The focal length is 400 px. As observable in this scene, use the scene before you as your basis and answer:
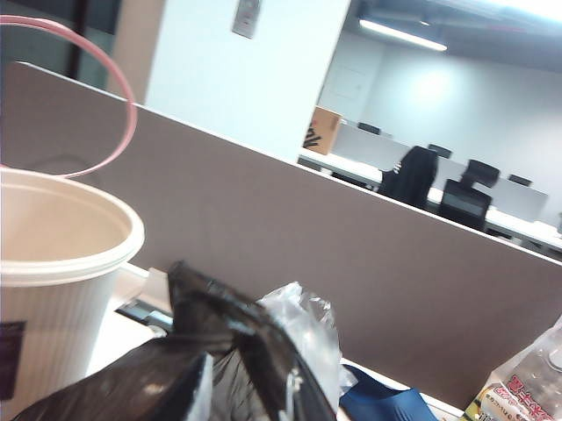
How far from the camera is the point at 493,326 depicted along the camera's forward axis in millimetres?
690

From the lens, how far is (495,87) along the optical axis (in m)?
5.104

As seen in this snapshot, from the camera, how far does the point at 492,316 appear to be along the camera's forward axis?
68.7 centimetres

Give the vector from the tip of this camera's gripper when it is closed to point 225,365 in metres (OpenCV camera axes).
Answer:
(-0.043, 0.096, 0.245)

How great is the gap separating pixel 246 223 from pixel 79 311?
392 mm

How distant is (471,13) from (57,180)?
5738mm

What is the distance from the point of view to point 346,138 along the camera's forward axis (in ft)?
13.152

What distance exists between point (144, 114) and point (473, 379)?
77.6 centimetres

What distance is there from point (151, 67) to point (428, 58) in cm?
469.2

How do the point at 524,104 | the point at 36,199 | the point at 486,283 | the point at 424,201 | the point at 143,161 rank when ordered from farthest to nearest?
the point at 524,104 > the point at 424,201 > the point at 143,161 > the point at 486,283 > the point at 36,199

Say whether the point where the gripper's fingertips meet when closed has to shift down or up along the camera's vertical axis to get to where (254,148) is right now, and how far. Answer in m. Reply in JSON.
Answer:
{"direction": "up", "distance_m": 0.148}

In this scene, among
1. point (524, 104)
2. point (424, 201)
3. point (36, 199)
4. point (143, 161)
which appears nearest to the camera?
point (36, 199)

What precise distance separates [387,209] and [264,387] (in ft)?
1.446

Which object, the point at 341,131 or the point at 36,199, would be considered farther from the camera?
the point at 341,131

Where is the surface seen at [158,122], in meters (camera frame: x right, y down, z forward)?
(-0.241, -0.164, 0.756)

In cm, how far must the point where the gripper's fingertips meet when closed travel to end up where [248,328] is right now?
22.8

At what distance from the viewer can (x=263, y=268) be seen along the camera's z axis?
771 mm

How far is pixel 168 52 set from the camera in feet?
6.387

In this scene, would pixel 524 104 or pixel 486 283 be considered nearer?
pixel 486 283

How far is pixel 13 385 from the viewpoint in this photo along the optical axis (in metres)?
0.384

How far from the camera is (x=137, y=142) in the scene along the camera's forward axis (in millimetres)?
775

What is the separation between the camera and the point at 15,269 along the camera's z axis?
0.320 meters

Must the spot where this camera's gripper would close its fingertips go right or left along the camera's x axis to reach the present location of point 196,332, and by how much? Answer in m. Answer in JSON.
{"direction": "left", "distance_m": 0.072}

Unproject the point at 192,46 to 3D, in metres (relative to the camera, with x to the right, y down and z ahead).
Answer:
(-0.461, -0.807, 1.982)

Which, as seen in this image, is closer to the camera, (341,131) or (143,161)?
(143,161)

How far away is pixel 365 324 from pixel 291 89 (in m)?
1.791

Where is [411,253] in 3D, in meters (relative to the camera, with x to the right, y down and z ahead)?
(0.218, 0.078, 0.697)
